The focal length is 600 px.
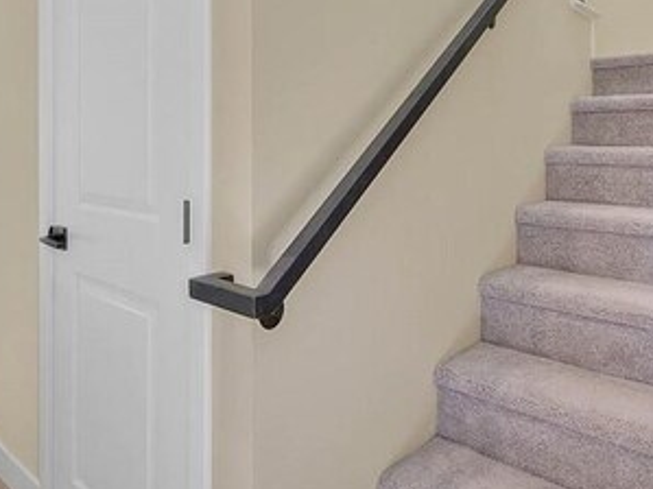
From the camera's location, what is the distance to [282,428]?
1285 mm

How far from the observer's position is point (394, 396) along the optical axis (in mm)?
1574

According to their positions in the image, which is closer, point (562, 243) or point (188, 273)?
point (188, 273)

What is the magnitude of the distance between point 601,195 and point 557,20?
0.69 meters

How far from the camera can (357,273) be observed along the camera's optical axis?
4.64ft

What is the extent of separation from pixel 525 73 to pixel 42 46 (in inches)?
62.5

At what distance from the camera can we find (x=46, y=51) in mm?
1729

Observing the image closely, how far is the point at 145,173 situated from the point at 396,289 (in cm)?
68

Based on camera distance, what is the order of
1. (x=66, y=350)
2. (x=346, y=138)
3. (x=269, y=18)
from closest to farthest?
1. (x=269, y=18)
2. (x=346, y=138)
3. (x=66, y=350)

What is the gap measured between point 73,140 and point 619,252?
1629mm

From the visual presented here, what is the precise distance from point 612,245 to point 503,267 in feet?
1.04

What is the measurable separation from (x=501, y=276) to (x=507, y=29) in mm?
794

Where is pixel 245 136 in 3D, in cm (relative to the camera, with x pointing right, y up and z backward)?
(-16, 21, -115)

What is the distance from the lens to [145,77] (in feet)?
4.56

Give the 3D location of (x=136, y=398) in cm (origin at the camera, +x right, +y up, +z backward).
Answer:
(-48, -37, -154)

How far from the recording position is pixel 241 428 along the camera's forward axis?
125 cm

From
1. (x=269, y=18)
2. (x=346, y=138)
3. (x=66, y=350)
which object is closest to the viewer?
(x=269, y=18)

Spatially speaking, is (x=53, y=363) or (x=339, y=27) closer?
(x=339, y=27)

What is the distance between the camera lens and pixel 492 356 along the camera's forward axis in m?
1.78

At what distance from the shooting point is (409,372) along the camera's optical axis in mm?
1619

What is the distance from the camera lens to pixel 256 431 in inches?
48.7

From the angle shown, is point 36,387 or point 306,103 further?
point 36,387

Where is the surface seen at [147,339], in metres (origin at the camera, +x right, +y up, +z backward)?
(-0.44, -0.22, -1.48)
